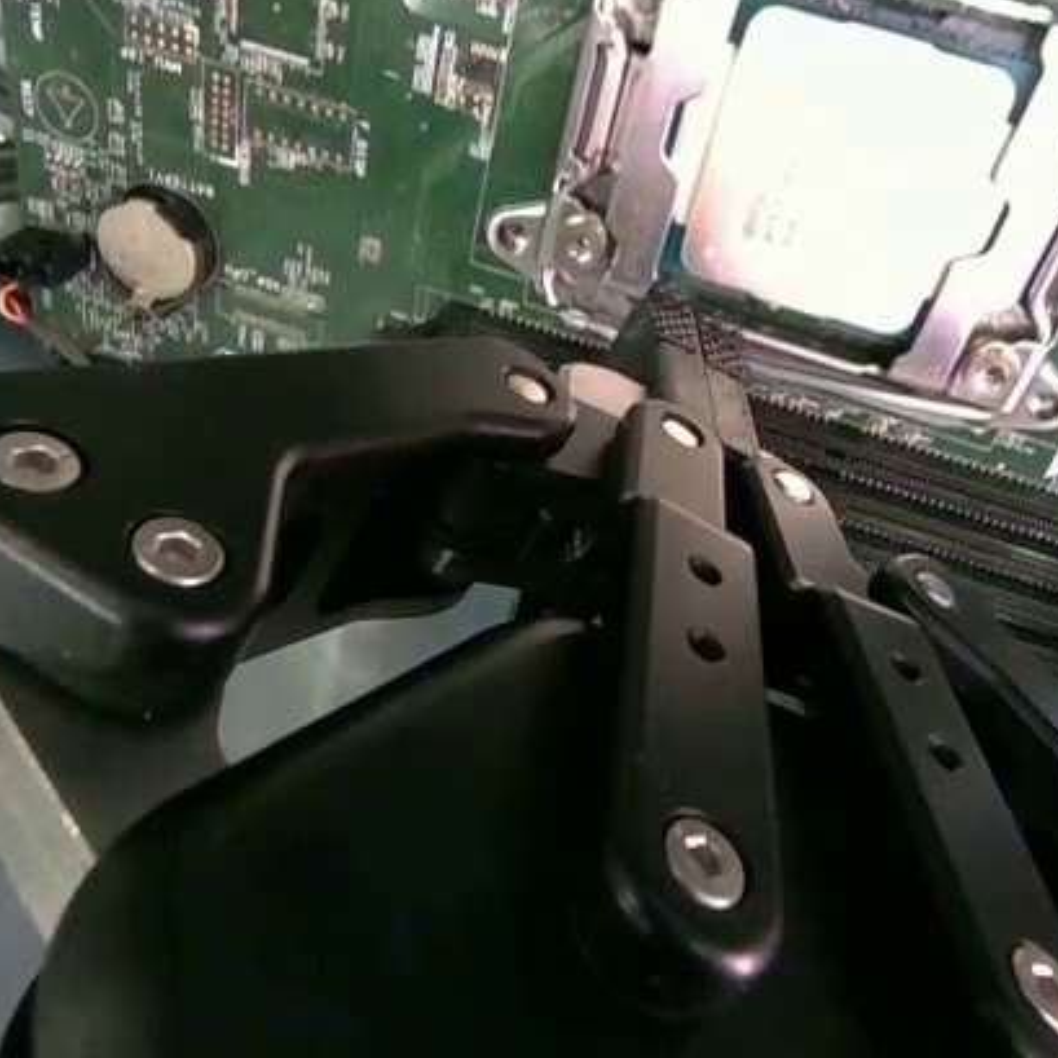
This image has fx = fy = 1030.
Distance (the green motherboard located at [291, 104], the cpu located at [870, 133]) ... 95 millimeters
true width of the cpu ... 44 millimeters
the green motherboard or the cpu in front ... the cpu
